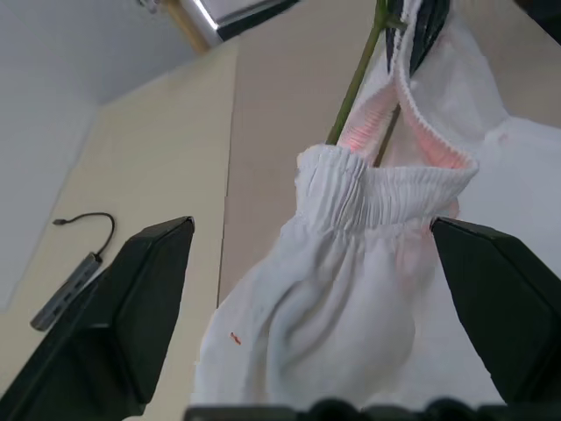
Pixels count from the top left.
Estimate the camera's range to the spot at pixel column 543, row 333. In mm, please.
Approximately 62 millimetres
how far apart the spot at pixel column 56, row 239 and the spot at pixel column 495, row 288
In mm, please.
Approximately 652 millimetres
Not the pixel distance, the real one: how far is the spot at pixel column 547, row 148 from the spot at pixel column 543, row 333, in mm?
Approximately 286 millimetres
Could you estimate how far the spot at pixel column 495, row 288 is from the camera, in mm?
Approximately 75 millimetres
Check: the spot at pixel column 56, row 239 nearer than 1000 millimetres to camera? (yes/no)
Yes
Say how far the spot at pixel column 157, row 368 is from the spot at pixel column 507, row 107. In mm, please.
Approximately 373 millimetres
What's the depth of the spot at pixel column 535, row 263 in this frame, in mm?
Approximately 70 millimetres
